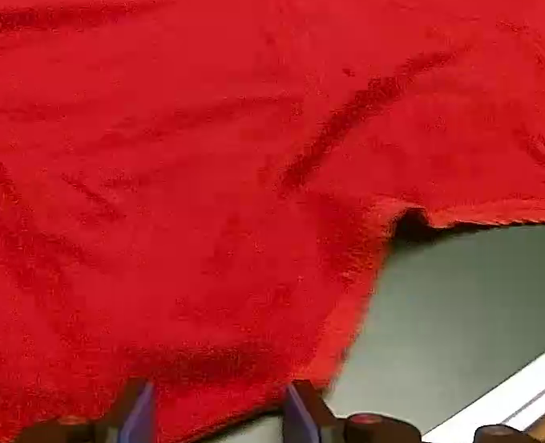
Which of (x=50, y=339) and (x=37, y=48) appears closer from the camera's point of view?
(x=50, y=339)

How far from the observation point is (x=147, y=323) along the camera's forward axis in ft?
0.598

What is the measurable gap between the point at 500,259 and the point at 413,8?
0.169 meters

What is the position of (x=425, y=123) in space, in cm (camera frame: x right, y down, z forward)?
(6.7, -4.3, 25.4)

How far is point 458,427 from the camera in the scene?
17.2 cm

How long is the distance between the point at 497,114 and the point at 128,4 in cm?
20.0

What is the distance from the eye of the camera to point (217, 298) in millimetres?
191

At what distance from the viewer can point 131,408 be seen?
0.113 metres

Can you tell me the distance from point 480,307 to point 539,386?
0.035 metres

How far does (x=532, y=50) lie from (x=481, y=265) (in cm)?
15.0

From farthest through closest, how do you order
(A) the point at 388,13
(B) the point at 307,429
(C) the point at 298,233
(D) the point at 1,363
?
(A) the point at 388,13 > (C) the point at 298,233 > (D) the point at 1,363 > (B) the point at 307,429

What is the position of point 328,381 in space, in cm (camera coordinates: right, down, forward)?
(1.7, 4.8, 17.5)

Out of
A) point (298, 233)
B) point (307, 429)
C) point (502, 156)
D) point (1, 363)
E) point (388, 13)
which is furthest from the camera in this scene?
point (388, 13)

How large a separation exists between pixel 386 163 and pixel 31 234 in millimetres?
138

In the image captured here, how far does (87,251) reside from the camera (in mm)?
199

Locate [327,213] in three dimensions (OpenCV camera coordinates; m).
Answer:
(0.020, -0.003, 0.215)

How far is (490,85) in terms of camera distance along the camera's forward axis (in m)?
0.274

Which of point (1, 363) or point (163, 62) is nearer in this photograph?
point (1, 363)

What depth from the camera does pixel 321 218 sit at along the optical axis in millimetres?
213

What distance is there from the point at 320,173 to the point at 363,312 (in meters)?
0.061

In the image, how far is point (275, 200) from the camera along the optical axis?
0.219 metres

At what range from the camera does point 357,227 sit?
21.1cm
